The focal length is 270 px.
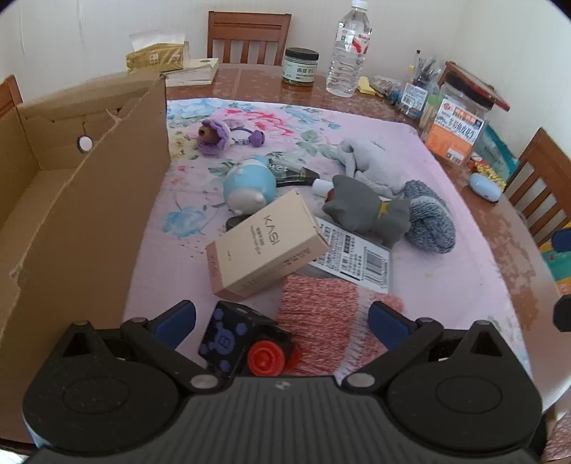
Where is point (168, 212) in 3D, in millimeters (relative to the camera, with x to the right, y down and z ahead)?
(-103, -26, 227)

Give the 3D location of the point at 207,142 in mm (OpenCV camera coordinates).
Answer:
(-84, -111, 278)

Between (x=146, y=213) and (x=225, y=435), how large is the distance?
0.209 m

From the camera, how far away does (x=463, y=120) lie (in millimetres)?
304

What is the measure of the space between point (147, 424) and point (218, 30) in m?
1.370

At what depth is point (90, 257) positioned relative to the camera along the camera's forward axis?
11.4 centimetres

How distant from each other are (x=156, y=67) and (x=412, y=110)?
55.1 centimetres

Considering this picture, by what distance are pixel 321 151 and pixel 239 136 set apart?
107 mm

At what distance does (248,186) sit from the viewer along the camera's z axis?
205 mm

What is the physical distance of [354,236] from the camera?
0.686ft

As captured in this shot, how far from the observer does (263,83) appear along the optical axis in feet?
1.584

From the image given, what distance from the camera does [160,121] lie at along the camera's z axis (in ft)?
0.707

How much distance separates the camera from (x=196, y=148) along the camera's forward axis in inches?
11.60

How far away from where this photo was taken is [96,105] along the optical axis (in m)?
0.206

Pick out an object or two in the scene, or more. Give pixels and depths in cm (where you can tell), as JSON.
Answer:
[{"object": "pink floral cloth", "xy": [446, 286], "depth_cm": 21.0}, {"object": "purple plush keyring", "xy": [217, 137]}, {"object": "blue-grey knitted sock", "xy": [428, 221], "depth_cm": 21.4}, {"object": "grey cat toy", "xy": [368, 214], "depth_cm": 20.6}, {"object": "pink knitted cloth", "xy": [321, 321], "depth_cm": 14.5}, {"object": "beige carton", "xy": [263, 246], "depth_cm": 16.0}]

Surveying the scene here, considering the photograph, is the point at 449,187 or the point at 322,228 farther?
the point at 449,187

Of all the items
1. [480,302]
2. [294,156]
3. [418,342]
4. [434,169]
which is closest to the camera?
[418,342]

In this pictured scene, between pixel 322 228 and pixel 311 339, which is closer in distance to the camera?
pixel 311 339
